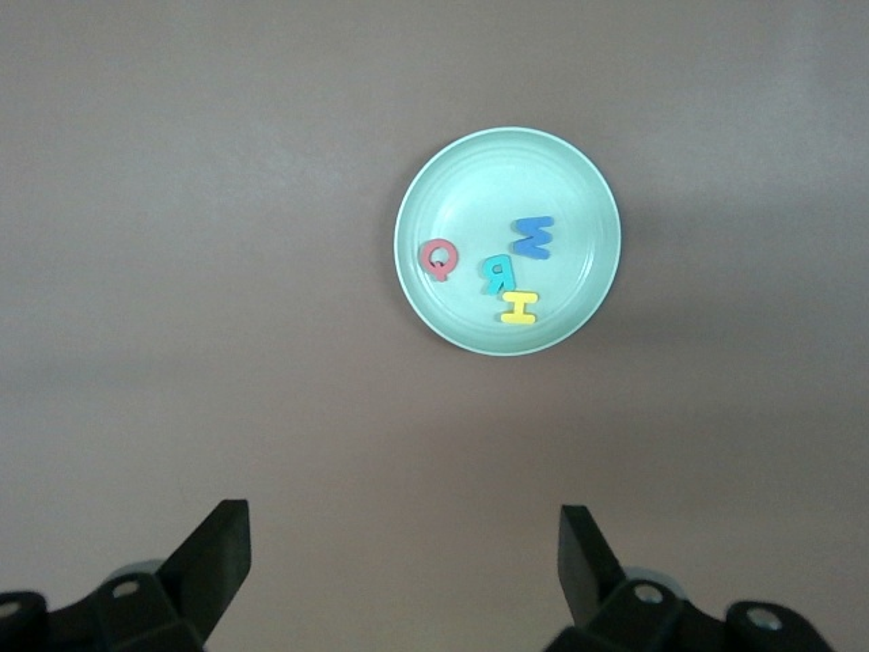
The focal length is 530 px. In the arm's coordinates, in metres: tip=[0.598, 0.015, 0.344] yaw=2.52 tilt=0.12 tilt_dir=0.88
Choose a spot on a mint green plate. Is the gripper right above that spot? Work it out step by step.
Mint green plate: pixel (503, 175)
Spot straight below the gripper: (430, 327)
Offset right in the image: about 0.068 m
Offset up in the image: about 0.134 m
Image right, in the arm's axes = (cos(yaw), sin(yaw)) = (cos(2.52), sin(2.52)) = (-0.813, 0.582)
Image up, in the arm's axes = (-sin(yaw), cos(yaw)) = (-0.582, -0.813)
Move = offset right * image right + offset up * image up = 0.068 * (-0.813, 0.582) + 0.134 * (-0.582, -0.813) = (-0.133, -0.069) m
New position = tip + move = (0.598, 0.015) + (-0.133, -0.069) = (0.465, -0.054) m
Distance to move = sqrt((-0.133)^2 + (-0.069)^2) = 0.150 m
Lined up (within 0.02 m)? 0.150 >= 0.02, so no
